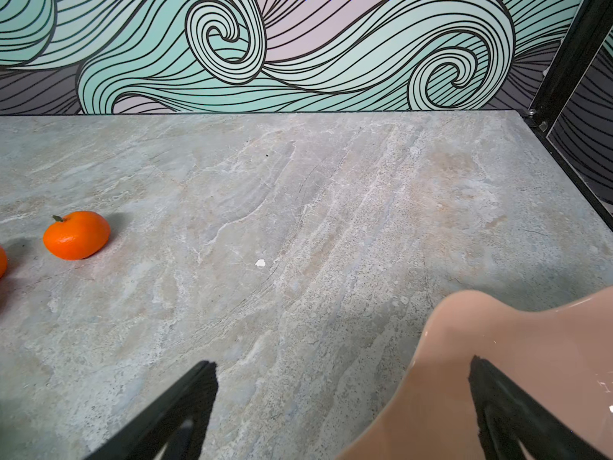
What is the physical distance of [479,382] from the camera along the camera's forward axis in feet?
0.272

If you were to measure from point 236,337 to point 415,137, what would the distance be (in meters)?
0.299

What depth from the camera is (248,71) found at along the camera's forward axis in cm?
40.6

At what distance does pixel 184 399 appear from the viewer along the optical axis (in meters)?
0.084

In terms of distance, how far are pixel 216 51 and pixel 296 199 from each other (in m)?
0.272

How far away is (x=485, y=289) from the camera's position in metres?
0.189

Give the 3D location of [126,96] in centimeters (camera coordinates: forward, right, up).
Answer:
(45.8, -29.1, 20.5)

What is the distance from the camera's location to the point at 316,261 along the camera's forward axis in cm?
22.5

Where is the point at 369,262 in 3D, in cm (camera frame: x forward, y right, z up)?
(21.8, 5.6, -2.5)

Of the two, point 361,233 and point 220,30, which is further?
point 220,30

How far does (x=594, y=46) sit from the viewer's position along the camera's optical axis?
10.51 inches

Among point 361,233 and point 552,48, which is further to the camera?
point 552,48

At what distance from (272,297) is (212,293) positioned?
4.9cm

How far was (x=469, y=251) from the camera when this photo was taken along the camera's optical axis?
0.212m

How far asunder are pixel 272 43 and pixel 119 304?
35.2 cm

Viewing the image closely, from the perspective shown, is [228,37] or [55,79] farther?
[55,79]

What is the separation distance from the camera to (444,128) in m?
0.333
